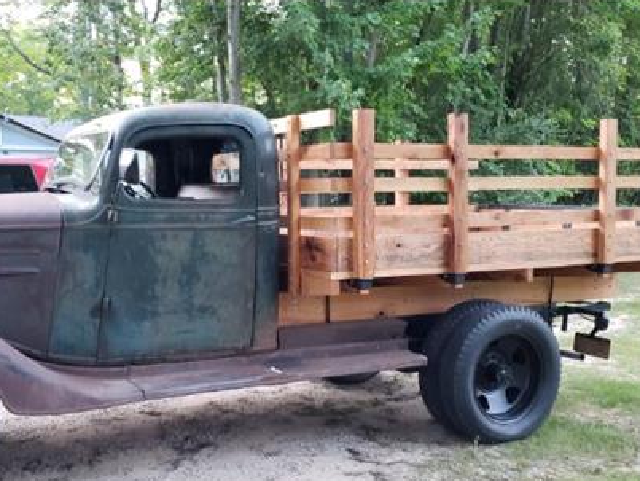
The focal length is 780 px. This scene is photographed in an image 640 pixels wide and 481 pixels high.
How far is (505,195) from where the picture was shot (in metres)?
12.0

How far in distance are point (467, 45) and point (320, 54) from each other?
4.13 m

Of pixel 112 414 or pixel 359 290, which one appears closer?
pixel 359 290

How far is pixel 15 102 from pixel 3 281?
1660 centimetres

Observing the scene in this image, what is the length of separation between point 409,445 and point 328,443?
1.55 feet

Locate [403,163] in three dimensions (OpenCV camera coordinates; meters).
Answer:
(0.55, -0.51, 5.24)

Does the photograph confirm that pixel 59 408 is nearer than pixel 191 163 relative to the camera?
Yes

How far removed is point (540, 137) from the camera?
45.0ft

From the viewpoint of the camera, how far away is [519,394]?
16.4ft

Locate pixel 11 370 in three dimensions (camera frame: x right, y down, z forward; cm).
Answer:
(-144, 61, 352)

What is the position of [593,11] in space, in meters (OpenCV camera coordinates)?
(5.06, -4.26, 15.06)

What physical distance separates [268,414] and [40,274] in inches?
74.8

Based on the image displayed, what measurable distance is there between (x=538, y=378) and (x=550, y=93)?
36.9 ft

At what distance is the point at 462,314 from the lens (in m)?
4.79

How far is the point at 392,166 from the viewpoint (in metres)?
5.45

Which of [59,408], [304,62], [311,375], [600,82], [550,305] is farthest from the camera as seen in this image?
[600,82]

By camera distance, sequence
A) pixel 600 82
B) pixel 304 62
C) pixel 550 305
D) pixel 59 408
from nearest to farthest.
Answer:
pixel 59 408 → pixel 550 305 → pixel 304 62 → pixel 600 82

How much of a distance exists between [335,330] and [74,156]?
1.87m

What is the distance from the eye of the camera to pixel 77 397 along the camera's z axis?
3678mm

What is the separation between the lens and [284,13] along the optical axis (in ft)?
33.8

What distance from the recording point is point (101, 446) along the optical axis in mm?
4402

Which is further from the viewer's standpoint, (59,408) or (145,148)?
(145,148)

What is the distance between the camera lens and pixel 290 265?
4.42 m
